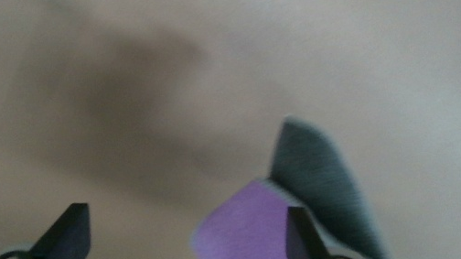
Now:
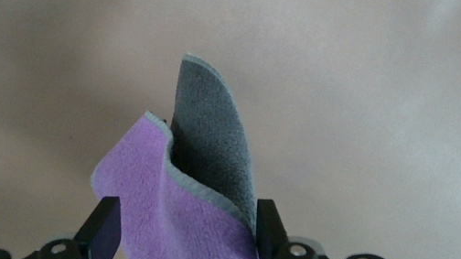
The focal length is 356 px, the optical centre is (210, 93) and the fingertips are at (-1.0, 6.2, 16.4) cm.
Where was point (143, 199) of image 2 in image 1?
out of view
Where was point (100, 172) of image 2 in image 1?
[203, 231]
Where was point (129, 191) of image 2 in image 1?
[245, 256]
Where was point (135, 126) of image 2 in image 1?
[248, 189]
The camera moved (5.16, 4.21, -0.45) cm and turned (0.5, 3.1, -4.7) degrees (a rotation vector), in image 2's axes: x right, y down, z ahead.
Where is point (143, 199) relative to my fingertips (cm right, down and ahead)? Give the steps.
In image 1: out of view, so can't triangulate
Depth: about 18.4 cm
Right of the camera = (x - centre x) * depth / focal length = (143 - 210) * 18.4 / 356 = -3.5 cm
Down from the camera = (y - centre y) * depth / focal length = (199 - 93) * 18.4 / 356 = 5.5 cm
From the fingertips = (right, down, depth) - fingertips = (-3.5, 5.5, 18.4) - (-1.0, 6.2, 16.4) = (-2.5, -0.7, 2.0) cm
Would the fingertips close on that exact spot? no
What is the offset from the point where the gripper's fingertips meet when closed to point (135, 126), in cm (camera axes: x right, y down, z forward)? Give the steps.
In image 1: (248, 189)
Lens distortion: small
Without the rotation = (248, 189) rotated by (-0.5, -3.1, 4.7) degrees = (221, 194)
Disparity in x = 221 - 135 = 86 px
Pixels from centre = 221 - 210 = 11 px
Depth = (focal length * move right - pixels from centre * move ahead) / disparity = (356 * 5.16 - 11 * (-0.45)) / 86 = (1836.96 - (-4.95)) / 86 = 1841.91 / 86 = 21.4 cm
Right of the camera = (x - centre x) * depth / focal length = (135 - 210) * 21.4 / 356 = -4.5 cm
Down from the camera = (y - centre y) * depth / focal length = (126 - 93) * 21.4 / 356 = 2.0 cm
From the fingertips = (right, down, depth) - fingertips = (-4.5, 2.0, 21.4) - (-1.0, 6.2, 16.4) = (-3.5, -4.2, 5.0) cm
Would the fingertips close on that exact spot? no
